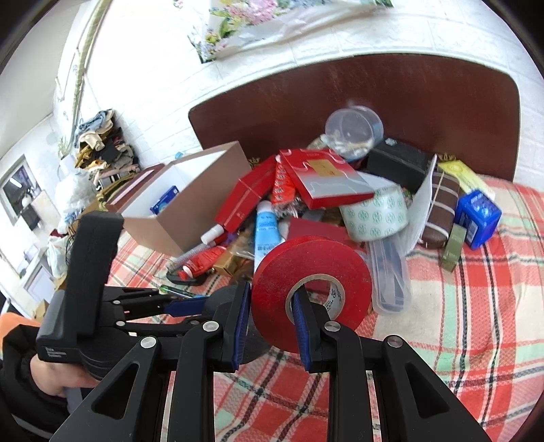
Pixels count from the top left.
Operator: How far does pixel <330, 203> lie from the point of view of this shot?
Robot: 250 millimetres
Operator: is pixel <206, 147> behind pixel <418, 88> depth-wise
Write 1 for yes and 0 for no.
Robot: 1
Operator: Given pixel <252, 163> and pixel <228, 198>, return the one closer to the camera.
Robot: pixel <228, 198>
